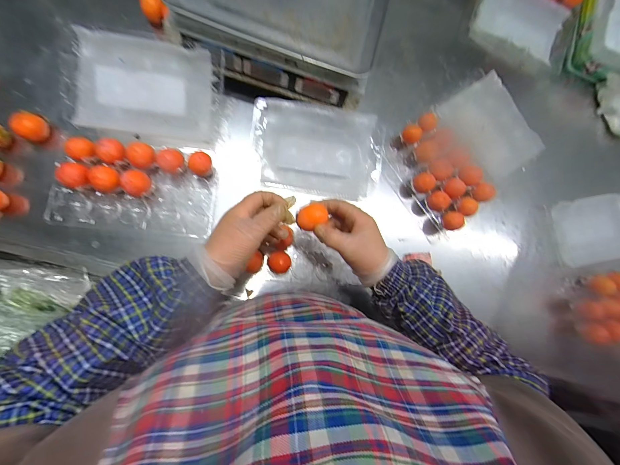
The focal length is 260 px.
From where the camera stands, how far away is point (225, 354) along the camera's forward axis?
205 mm

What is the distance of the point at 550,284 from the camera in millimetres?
562

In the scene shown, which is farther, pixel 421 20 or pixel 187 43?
pixel 421 20

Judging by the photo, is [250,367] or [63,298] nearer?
[250,367]

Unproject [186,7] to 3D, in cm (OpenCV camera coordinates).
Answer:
(-18.3, -33.3, 38.6)

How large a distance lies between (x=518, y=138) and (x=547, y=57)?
246 millimetres

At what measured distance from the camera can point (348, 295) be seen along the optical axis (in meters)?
0.491

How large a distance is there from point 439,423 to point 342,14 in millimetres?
549

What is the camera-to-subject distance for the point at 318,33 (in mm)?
419

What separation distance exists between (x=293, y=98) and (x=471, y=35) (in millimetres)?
475

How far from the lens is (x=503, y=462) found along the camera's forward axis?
0.148 m

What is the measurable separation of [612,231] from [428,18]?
638mm

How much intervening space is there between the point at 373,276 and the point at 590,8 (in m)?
0.811

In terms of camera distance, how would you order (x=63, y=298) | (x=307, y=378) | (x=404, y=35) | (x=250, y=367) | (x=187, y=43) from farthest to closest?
1. (x=404, y=35)
2. (x=187, y=43)
3. (x=63, y=298)
4. (x=250, y=367)
5. (x=307, y=378)

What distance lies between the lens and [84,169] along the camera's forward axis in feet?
1.311

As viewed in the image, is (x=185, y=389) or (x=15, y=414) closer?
(x=185, y=389)

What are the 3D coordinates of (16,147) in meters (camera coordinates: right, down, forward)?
(-0.493, -0.143, 0.438)

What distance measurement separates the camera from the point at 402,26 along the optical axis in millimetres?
571

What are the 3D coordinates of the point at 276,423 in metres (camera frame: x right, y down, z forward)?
(-0.019, 0.106, 0.145)

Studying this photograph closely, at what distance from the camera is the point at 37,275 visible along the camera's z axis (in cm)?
30.7

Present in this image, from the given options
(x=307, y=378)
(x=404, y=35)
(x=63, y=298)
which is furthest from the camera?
(x=404, y=35)

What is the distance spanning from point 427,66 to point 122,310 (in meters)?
0.692

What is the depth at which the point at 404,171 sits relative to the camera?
527 millimetres
